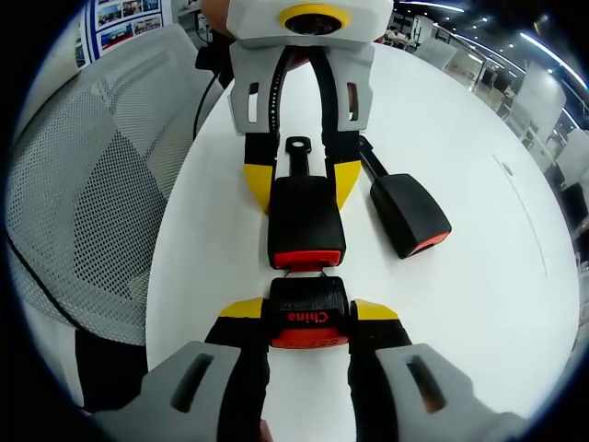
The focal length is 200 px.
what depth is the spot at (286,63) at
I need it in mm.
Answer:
91 mm
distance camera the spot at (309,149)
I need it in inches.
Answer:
7.9 in
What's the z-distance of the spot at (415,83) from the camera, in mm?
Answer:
377 mm
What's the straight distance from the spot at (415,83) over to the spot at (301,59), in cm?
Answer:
50.5 cm
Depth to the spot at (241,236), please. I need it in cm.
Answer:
15.6 cm
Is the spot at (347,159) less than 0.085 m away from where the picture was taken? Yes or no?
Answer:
No
